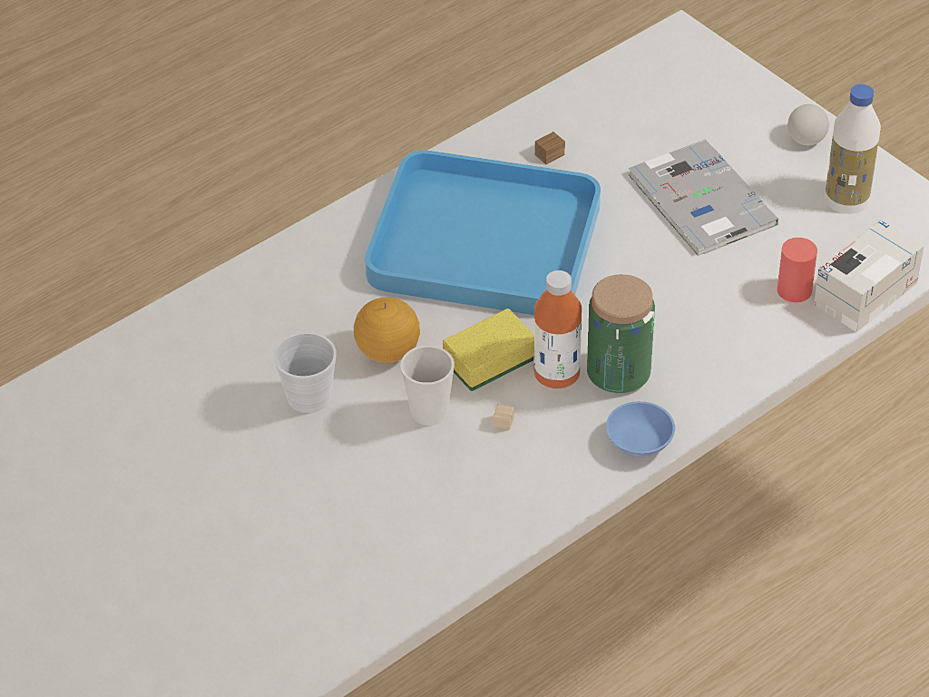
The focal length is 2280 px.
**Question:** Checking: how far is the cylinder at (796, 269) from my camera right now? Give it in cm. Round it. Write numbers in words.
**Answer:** two hundred ninety-one centimetres

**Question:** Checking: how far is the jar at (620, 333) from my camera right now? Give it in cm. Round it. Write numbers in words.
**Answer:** two hundred seventy-six centimetres

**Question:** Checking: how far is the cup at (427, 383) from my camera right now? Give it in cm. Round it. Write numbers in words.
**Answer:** two hundred seventy-five centimetres

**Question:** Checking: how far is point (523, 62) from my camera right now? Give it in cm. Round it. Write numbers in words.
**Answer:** four hundred twenty-four centimetres

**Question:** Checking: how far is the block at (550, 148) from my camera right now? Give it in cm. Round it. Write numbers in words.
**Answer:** three hundred twelve centimetres

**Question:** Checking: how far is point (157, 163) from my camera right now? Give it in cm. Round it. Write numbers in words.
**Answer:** four hundred six centimetres

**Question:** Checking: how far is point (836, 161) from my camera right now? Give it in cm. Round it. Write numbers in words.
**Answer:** three hundred one centimetres

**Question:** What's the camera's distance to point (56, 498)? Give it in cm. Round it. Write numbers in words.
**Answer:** two hundred seventy-four centimetres

